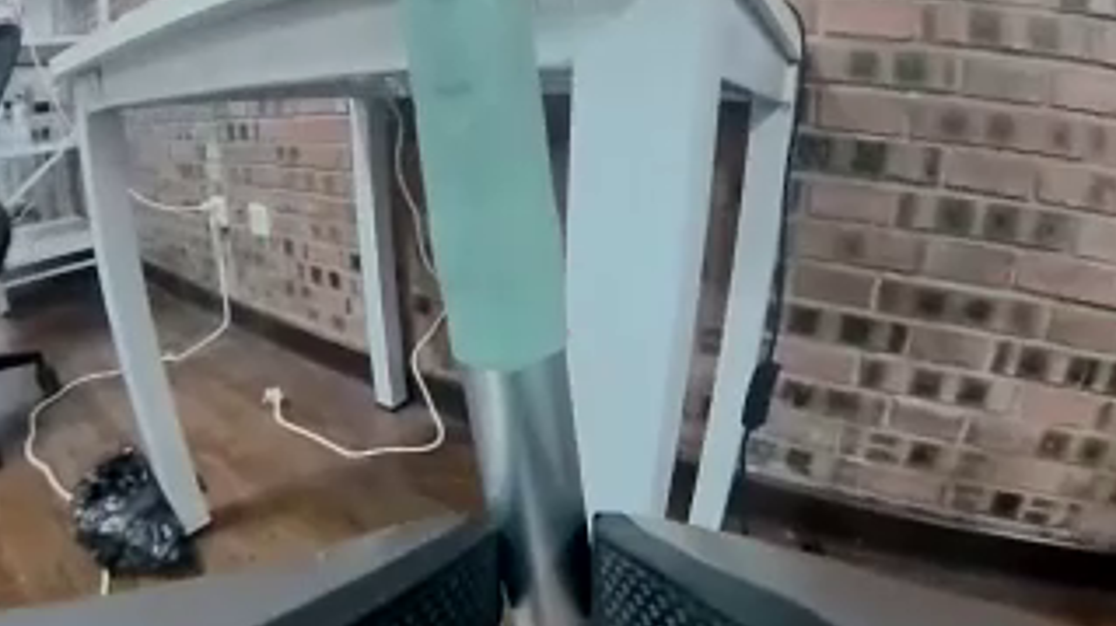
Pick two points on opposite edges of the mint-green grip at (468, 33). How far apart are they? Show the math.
Actual size ≈ 2.2 cm
Edge pixels: (408, 42), (529, 25)
Size in pixels = √((529 - 408)² + (42 - 25)²) = 122 px
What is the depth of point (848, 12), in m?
0.60
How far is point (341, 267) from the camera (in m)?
1.22
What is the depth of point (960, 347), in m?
0.62
